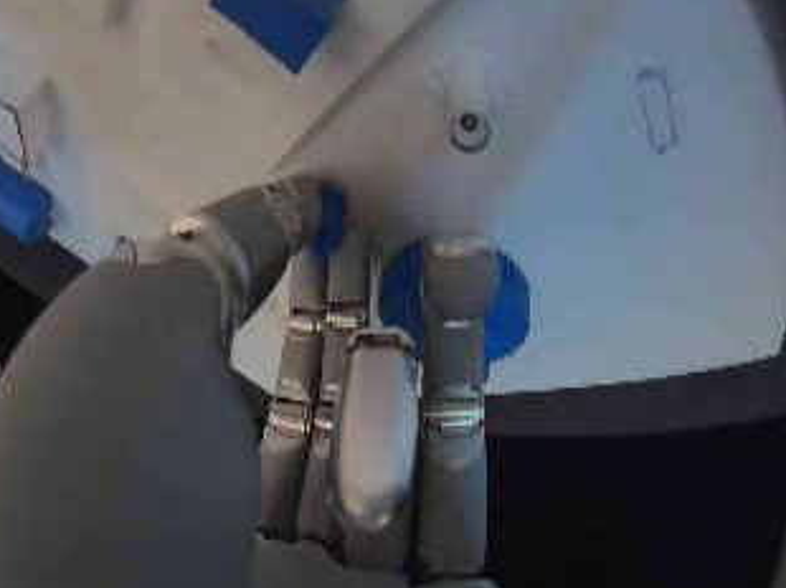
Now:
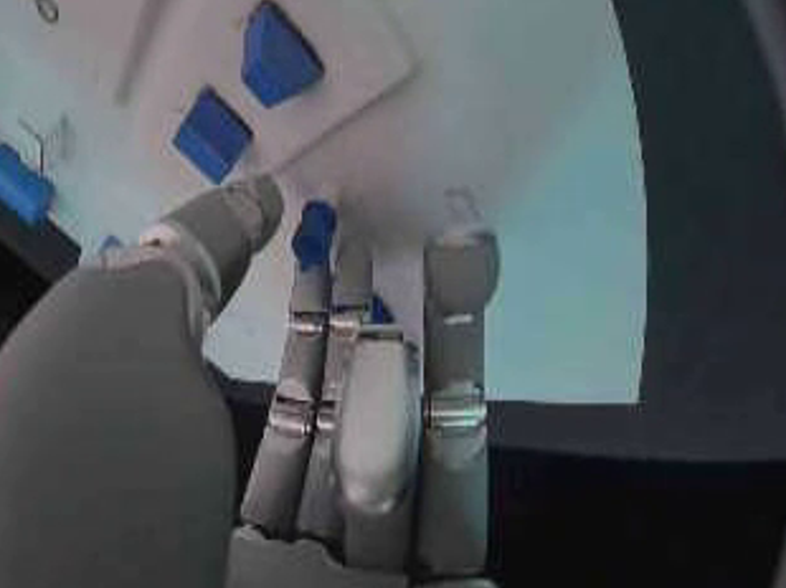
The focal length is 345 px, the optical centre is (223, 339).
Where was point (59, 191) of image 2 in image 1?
[56, 198]
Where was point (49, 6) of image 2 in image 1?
out of view
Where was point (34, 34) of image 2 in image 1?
out of view
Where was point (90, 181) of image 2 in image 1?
[90, 172]
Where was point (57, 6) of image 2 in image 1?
out of view
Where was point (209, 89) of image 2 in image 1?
out of view
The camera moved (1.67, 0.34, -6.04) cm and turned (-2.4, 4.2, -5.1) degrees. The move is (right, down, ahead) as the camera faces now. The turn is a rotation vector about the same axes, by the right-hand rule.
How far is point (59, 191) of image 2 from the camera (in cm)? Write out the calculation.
In image 1: (56, 198)
Lens distortion: too large to triangulate
Depth by eye ~ 25.9 cm
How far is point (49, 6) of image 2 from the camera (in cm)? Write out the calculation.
In image 1: out of view, so can't triangulate
Depth by eye ~ 10.3 cm
